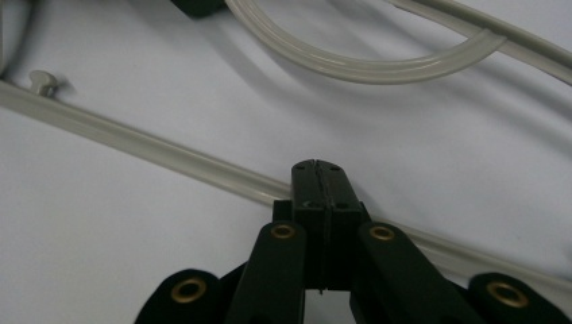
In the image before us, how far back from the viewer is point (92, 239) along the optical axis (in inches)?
4.57

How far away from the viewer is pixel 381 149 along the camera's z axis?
0.128 m

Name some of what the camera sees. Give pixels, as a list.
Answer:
- straight hanger bar [135,145]

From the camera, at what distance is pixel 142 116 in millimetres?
133

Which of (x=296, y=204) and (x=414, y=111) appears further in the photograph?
(x=414, y=111)

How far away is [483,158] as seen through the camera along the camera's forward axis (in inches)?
4.94

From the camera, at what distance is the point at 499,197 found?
0.395 ft

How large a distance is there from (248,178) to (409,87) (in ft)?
0.281

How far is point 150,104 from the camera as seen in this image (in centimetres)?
13.5

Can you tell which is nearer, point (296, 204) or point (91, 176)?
point (296, 204)

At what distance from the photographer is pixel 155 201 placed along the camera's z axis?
0.121m

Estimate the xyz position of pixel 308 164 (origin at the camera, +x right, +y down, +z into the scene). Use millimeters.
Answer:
(7, 1, 97)

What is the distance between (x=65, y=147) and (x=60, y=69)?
0.042m

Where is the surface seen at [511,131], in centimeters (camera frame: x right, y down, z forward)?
(10.0, -1.3, 12.9)

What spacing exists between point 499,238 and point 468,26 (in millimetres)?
98

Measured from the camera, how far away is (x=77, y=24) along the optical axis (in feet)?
0.490

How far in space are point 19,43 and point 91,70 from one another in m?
0.042

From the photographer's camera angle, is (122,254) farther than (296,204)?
Yes
